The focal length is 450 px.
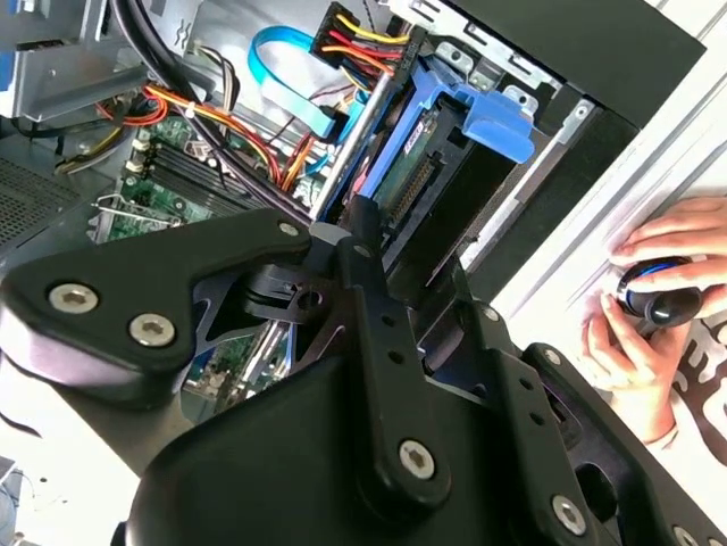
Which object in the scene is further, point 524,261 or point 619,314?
point 619,314

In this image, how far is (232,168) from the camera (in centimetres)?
30.5

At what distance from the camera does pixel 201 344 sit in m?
0.10

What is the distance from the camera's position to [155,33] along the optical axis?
0.771 ft

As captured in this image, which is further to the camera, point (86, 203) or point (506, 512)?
point (86, 203)

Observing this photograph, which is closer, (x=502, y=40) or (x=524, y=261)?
(x=502, y=40)

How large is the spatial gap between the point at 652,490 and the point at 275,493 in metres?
0.07

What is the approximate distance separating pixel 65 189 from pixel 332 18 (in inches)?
10.96

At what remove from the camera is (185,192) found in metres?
0.38

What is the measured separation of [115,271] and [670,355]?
19.56 inches

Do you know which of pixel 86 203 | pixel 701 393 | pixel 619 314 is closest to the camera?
pixel 86 203

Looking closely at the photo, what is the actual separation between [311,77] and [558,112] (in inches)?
8.44

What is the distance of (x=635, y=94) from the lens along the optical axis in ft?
0.59

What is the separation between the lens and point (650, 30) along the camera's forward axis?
16.9cm

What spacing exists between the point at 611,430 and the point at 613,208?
0.35m

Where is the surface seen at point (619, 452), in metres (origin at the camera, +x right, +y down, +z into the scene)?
(0.053, 0.038, 0.092)

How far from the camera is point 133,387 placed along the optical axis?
0.210 feet

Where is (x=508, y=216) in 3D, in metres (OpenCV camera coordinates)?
(0.071, -0.026, 0.217)

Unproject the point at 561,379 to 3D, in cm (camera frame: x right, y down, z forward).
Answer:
(4.8, 2.6, 10.8)

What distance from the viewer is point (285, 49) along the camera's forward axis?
0.34m

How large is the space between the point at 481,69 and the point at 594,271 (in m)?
0.29

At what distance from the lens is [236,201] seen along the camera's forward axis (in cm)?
38.0

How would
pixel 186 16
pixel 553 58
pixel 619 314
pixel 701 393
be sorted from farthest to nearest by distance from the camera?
pixel 701 393
pixel 619 314
pixel 186 16
pixel 553 58
